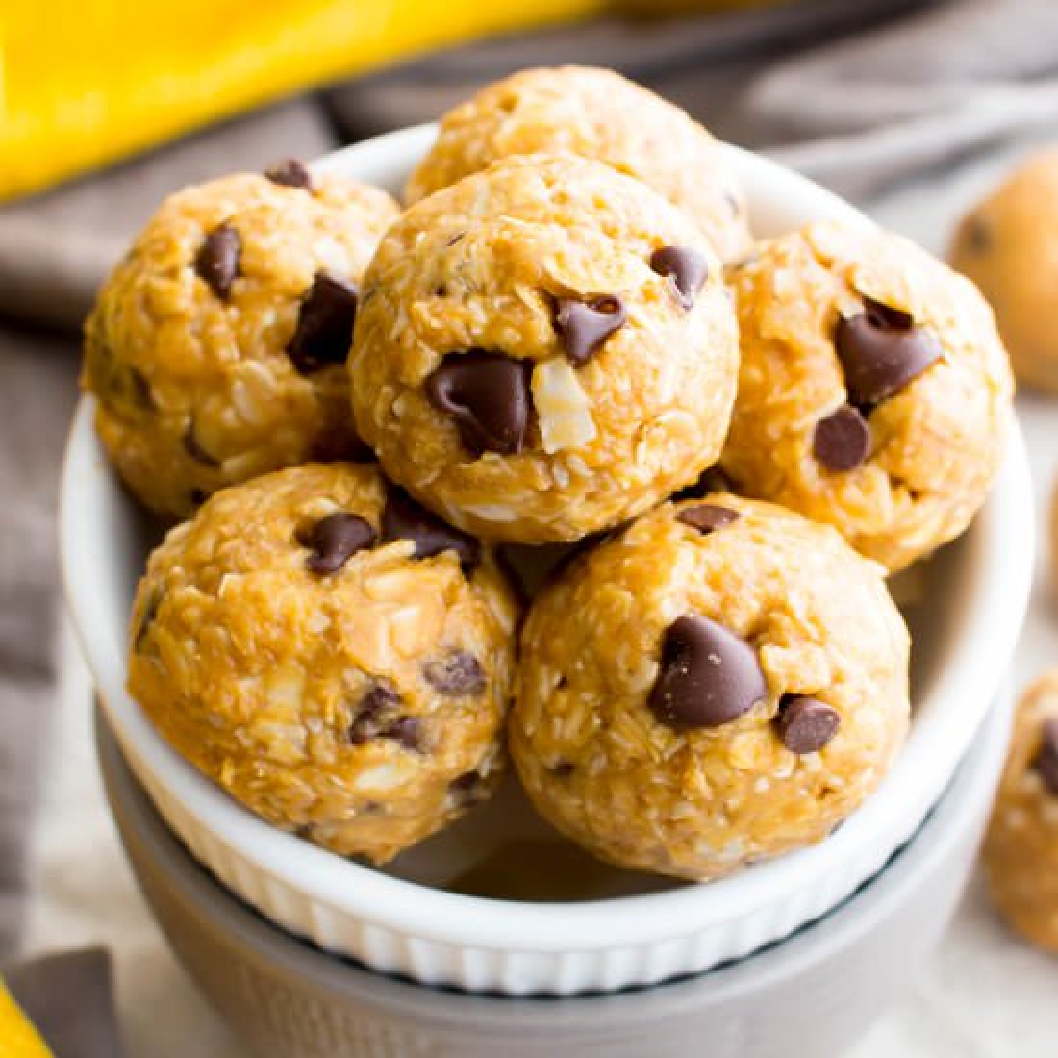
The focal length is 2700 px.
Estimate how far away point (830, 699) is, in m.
0.256
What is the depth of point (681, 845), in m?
0.259
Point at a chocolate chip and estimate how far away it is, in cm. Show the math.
Position in the image: (705, 676)
Endpoints: (680, 726), (728, 629)
Size in pixels = sqrt((728 - 680)^2 + (726 - 629)^2) = 108 px
Physical size: about 1.0 cm
Distance from the camera = focal length * physical size / size in pixels = 2700 * 1.0 / 108 = 25.0 cm
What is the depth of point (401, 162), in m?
0.313
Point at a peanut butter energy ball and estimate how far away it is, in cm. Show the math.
Position in the image: (329, 656)
Endpoints: (179, 526), (487, 795)
Size in pixels = sqrt((487 - 179)^2 + (795 - 526)^2) = 409 px
Physical size: about 3.9 cm
Distance from the camera = focal length * physical size / size in pixels = 2700 * 3.9 / 409 = 25.7 cm
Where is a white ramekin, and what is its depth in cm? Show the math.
Position in the image: (560, 928)
Endpoints: (137, 766), (991, 697)
Size in pixels = sqrt((991 - 137)^2 + (766 - 697)^2) = 857 px
Physical size: about 8.7 cm
Distance from the camera = focal length * physical size / size in pixels = 2700 * 8.7 / 857 = 27.4 cm
